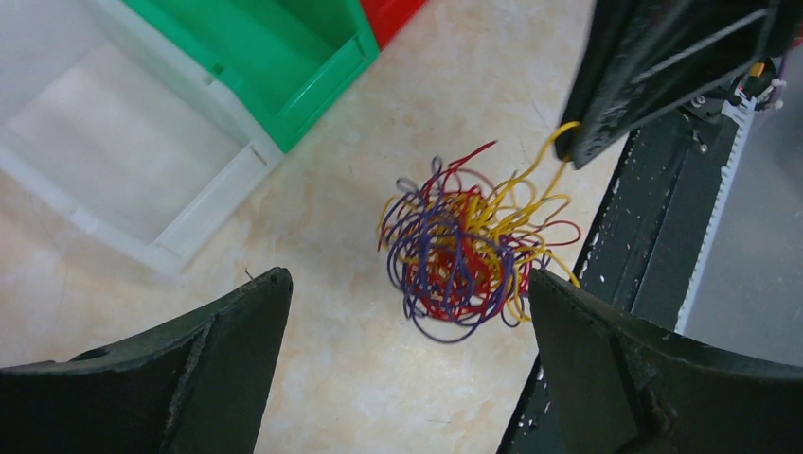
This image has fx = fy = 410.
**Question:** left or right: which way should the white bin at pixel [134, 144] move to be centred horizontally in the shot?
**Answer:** right

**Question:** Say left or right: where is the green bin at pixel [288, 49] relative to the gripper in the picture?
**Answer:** left

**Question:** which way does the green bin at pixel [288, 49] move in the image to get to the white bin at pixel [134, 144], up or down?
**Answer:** down

